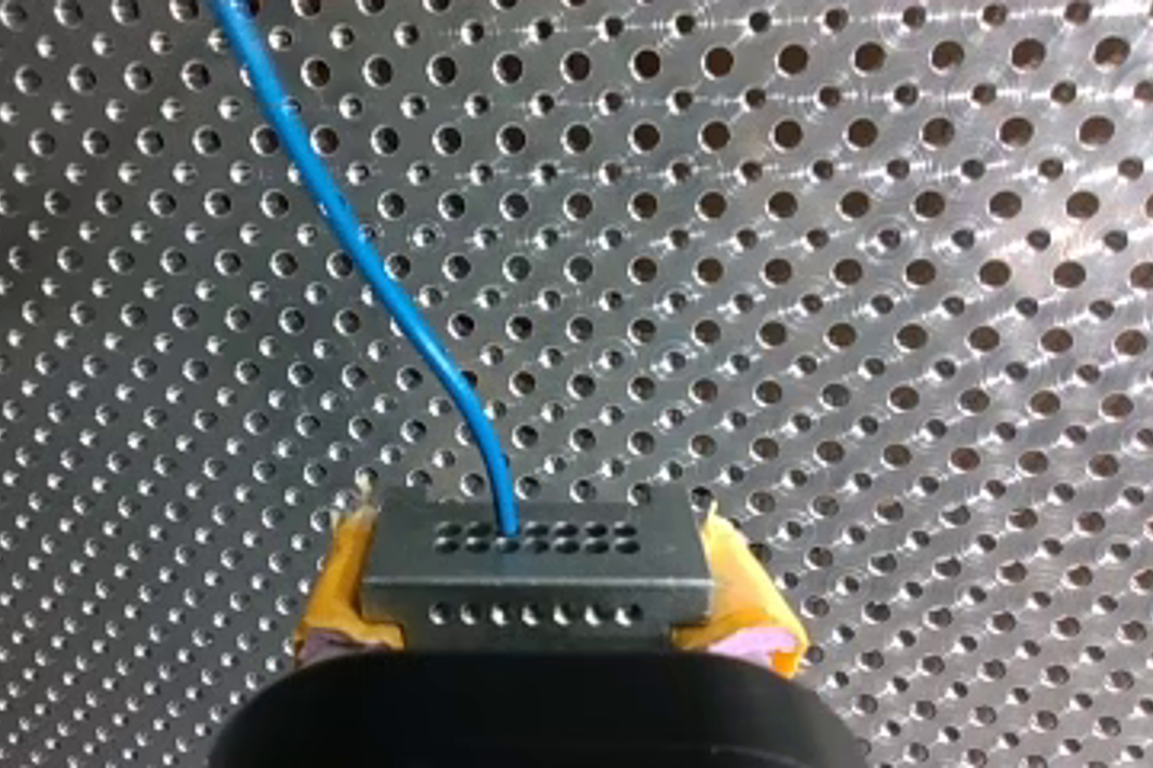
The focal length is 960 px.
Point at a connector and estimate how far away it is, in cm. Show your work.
Location: (539, 555)
Edges: (363, 566), (706, 566)
Size in the image = 706 - 363 = 343 px
Physical size ≈ 4.0 cm
Depth = focal length × physical size / size in the image = 960 × 4.0 / 343 = 11.2 cm
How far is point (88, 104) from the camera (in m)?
0.314
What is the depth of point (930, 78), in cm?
26.2
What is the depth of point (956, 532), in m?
0.315
